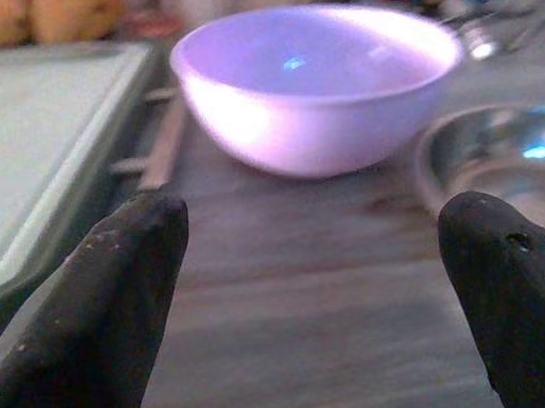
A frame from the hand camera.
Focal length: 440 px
Input: The purple bowl seen at 315,86 — depth? Use mm. Just the number.
Output: 260
